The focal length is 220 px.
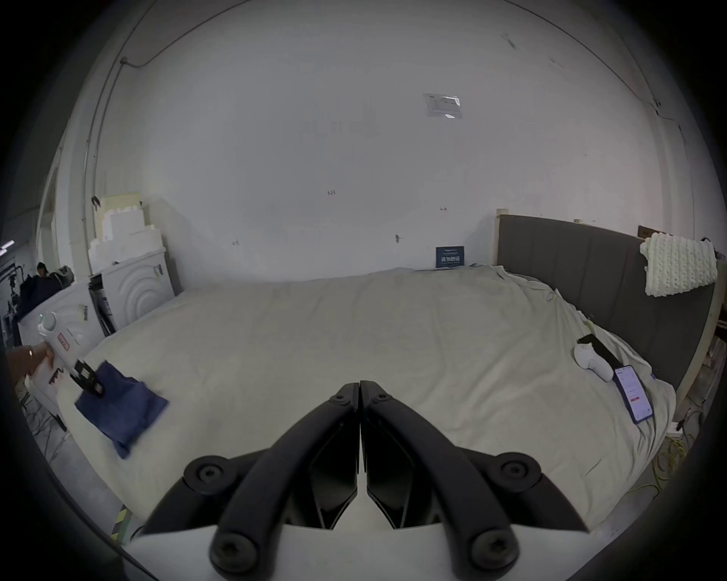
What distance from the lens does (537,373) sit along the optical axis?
342 mm

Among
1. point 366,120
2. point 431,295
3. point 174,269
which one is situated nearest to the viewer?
point 431,295

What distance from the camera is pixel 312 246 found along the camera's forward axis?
117.1 centimetres

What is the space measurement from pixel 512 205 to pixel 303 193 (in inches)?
48.79

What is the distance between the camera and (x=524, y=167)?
949 mm

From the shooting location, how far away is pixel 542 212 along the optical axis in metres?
1.04

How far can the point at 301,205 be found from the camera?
109.5 centimetres

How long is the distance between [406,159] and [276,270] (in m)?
0.97

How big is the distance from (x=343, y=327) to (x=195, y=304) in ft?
2.76

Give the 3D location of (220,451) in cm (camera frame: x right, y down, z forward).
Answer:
(-24.5, 27.4, 24.3)

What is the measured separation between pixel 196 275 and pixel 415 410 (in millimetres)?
1609

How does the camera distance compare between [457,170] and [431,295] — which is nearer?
[431,295]

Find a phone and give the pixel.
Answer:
(632, 393)

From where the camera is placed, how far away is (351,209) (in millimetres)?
1102

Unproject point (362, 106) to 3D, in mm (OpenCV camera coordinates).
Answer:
(-5, -1011, 893)

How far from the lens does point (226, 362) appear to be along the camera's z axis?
1.556 ft

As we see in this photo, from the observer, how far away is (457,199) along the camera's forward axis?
3.488 feet

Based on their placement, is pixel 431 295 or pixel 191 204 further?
pixel 191 204

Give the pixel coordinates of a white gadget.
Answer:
(591,361)
